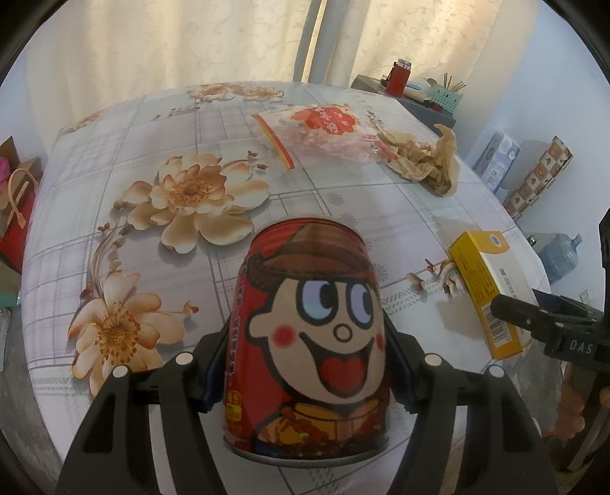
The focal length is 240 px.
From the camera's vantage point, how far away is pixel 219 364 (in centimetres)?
7.6

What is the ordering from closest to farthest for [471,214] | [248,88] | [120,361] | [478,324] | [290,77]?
[120,361] < [478,324] < [471,214] < [248,88] < [290,77]

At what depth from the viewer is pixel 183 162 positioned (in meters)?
0.19

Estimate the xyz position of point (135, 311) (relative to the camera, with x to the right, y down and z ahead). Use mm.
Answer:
(-103, 34, 112)

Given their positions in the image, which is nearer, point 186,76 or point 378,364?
point 378,364

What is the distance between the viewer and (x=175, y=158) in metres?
0.19

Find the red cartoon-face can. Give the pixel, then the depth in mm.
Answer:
(309, 339), 69 mm

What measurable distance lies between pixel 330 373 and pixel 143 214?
0.17 meters

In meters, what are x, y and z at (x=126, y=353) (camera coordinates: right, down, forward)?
(-0.102, 0.056, 0.097)

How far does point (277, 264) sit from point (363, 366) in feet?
0.15

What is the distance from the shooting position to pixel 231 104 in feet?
0.91

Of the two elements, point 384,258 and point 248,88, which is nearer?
point 384,258

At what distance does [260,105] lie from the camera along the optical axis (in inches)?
11.24

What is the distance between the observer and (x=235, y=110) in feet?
0.88

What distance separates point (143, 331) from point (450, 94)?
1408 millimetres

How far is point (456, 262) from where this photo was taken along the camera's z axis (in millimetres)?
182

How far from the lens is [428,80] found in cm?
81.6

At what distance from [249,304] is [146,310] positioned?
84 mm
